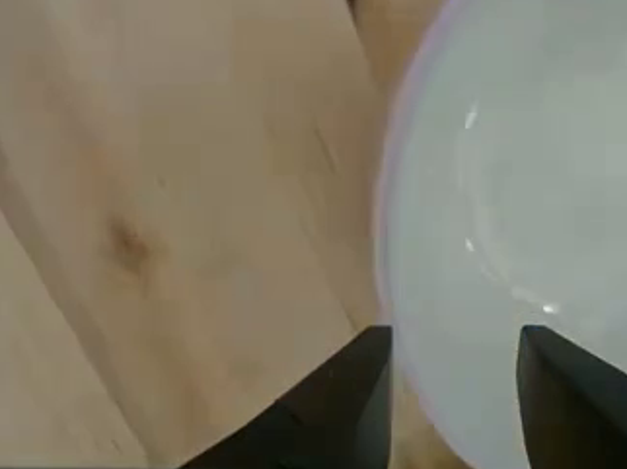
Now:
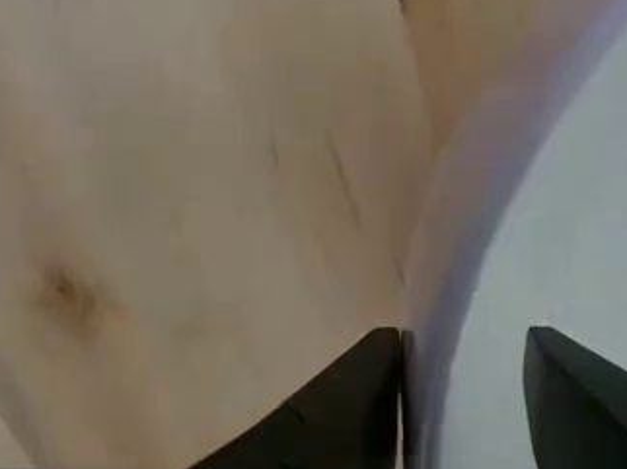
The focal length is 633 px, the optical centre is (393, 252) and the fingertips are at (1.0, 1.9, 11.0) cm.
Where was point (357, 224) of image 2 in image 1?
[333, 173]
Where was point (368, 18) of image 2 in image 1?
[329, 31]
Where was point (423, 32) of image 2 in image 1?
[371, 39]
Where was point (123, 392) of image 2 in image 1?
[172, 320]
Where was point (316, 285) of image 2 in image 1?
[307, 226]
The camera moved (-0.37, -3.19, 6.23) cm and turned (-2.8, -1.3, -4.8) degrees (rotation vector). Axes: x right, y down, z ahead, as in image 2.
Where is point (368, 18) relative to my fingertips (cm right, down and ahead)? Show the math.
In image 1: (329, 31)
Lens distortion: small
Corrected for the turn = (329, 31) rotated by (2.8, 1.3, 4.8) degrees = (363, -8)
Disparity in y = -8 - 18 = -26 px
Pixels from centre = -8 - 252 = -260 px
Depth = (focal length × move down - pixels from centre × move ahead) / disparity = (633 × (-3.19) - (-260) × 6.23) / (-26) = (-2019.27 - (-1619.8)) / (-26) = -399.47 / (-26) = 15.4 cm
Right of the camera = (x - centre x) × depth / focal length = (368 - 393) × 15.4 / 633 = -0.6 cm
Down from the camera = (y - centre y) × depth / focal length = (18 - 252) × 15.4 / 633 = -5.7 cm
From the fingertips = (right, down, depth) - fingertips = (-0.6, -5.7, 15.4) - (1.0, 1.9, 11.0) = (-1.6, -7.6, 4.4) cm
Between the fingers? no
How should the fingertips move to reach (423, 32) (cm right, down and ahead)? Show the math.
In image 1: (371, 39)
Lens distortion: small
Corrected for the turn = (371, 39) rotated by (2.8, 1.3, 4.8) degrees = (405, 4)
Disparity in y = 4 - 32 = -28 px
Pixels from centre = 4 - 252 = -248 px
Depth = (focal length × move down - pixels from centre × move ahead) / disparity = (633 × (-3.19) - (-248) × 6.23) / (-28) = (-2019.27 - (-1545.04)) / (-28) = -474.23 / (-28) = 16.9 cm
Right of the camera = (x - centre x) × depth / focal length = (423 - 393) × 16.9 / 633 = 0.8 cm
Down from the camera = (y - centre y) × depth / focal length = (32 - 252) × 16.9 / 633 = -5.9 cm
From the fingertips = (right, down, depth) - fingertips = (0.8, -5.9, 16.9) - (1.0, 1.9, 11.0) = (-0.2, -7.8, 5.9) cm
Between the fingers? no
